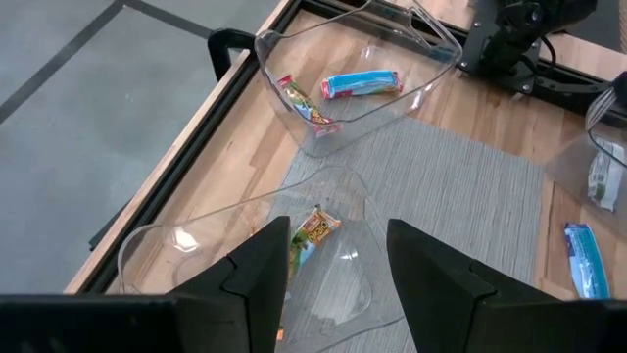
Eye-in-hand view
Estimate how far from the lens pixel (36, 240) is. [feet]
4.1 feet.
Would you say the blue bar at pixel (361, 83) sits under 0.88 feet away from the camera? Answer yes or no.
No.
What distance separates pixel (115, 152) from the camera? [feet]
4.7 feet.
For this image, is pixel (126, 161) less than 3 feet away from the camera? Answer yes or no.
No.
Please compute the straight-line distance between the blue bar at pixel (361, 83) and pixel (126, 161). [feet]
4.2 feet.
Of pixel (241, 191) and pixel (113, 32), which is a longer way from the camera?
Pixel (113, 32).
